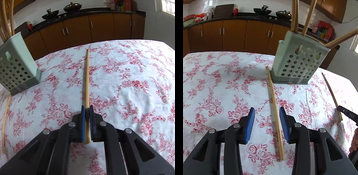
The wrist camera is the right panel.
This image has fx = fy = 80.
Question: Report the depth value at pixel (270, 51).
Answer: Approximately 51.7 in.

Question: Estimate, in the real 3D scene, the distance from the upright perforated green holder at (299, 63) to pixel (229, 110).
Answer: Approximately 7.4 in.

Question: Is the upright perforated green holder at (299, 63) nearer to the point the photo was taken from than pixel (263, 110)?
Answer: No.

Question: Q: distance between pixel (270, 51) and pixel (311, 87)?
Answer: Approximately 48.0 in.

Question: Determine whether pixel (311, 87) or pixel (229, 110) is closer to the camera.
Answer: Pixel (229, 110).

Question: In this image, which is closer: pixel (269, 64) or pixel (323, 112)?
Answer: Pixel (323, 112).

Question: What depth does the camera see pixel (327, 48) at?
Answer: Approximately 6.3 in.

